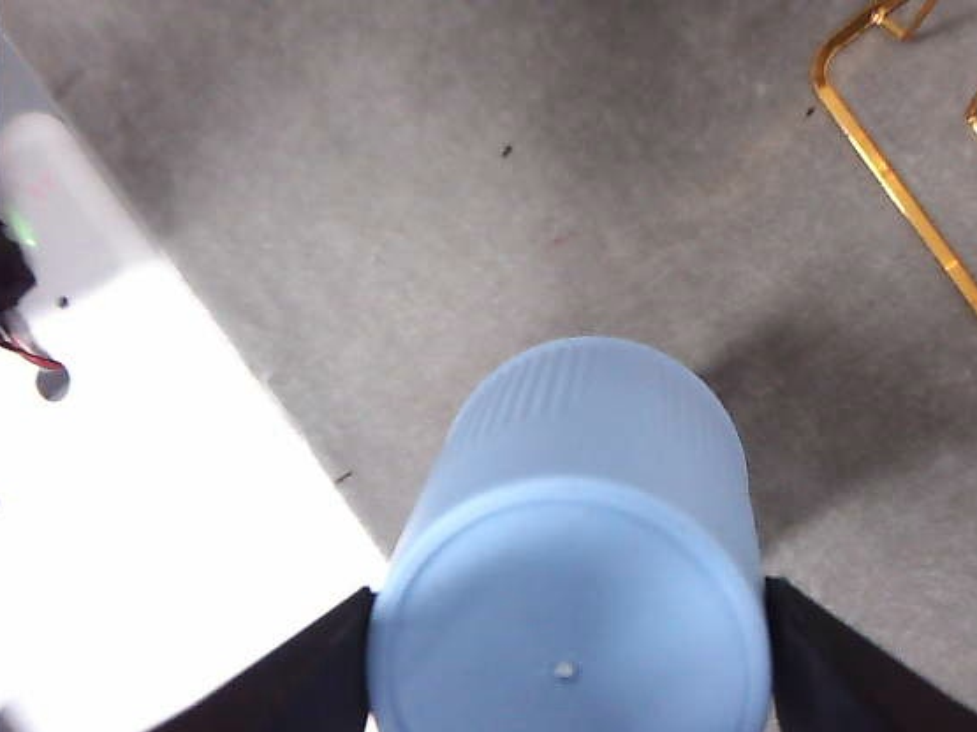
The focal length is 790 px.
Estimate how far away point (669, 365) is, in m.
0.154
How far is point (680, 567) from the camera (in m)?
0.105
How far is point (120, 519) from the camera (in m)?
0.381
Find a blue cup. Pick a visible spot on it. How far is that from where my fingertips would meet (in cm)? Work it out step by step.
Where the fingertips would meet: at (574, 610), depth ≈ 12.3 cm
Blue cup: at (567, 660), depth ≈ 10.9 cm
Ahead = object depth - fingertip depth = 10.9 - 12.3 = -1.4 cm
Right of the fingertips ≈ -0.1 cm
Down from the fingertips ≈ 0.3 cm
Total distance = √(ahead² + right² + down²) = √((-1.4)² + (-0.1)² + 0.3²) = 1.4 cm
